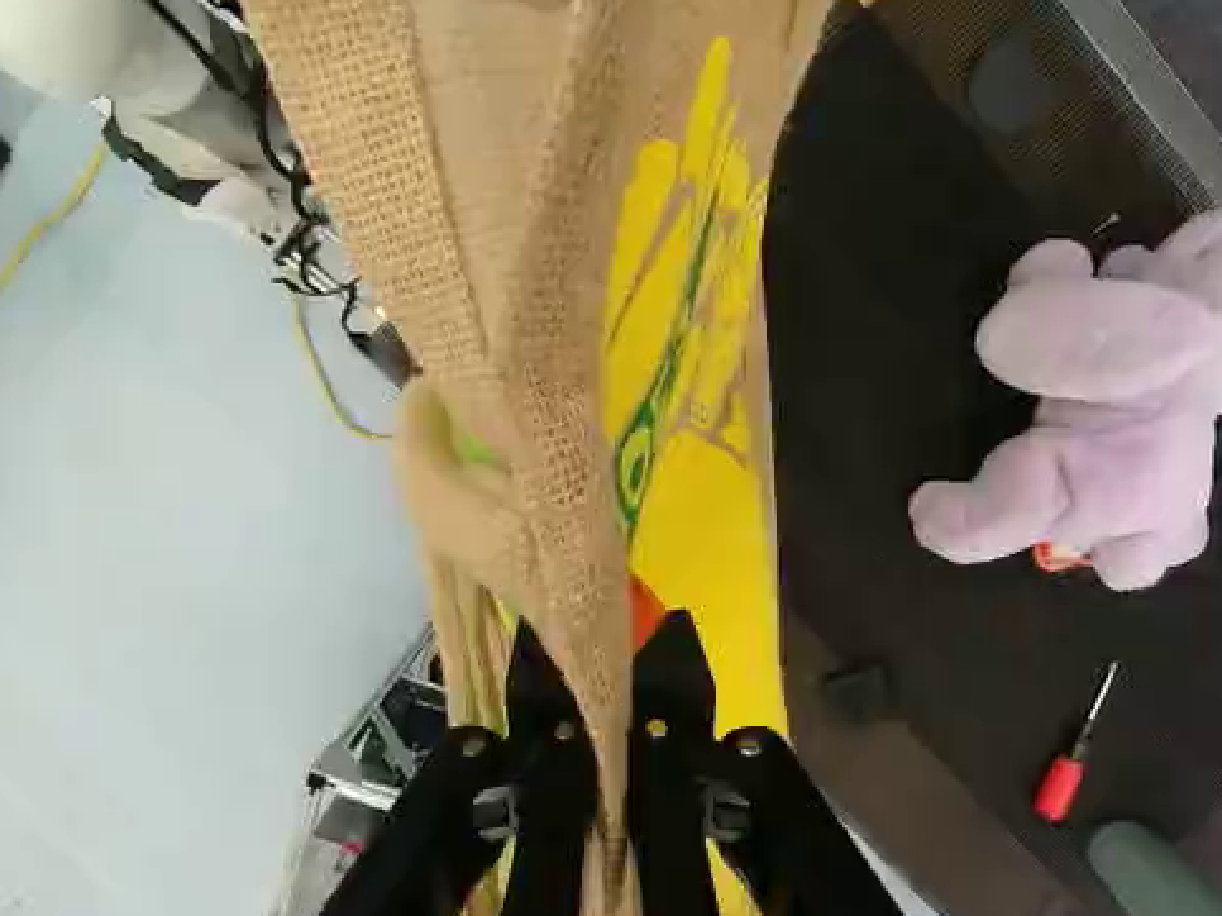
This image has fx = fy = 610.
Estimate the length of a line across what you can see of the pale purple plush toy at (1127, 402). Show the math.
True size: about 19.2 cm
Opposite edges: (1002, 296), (1210, 472)
Size in pixels = sqrt((1210 - 1002)^2 + (472 - 296)^2) = 272 px
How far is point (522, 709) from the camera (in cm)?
13.4
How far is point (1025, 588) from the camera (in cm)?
59.3
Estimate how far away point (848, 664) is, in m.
0.617
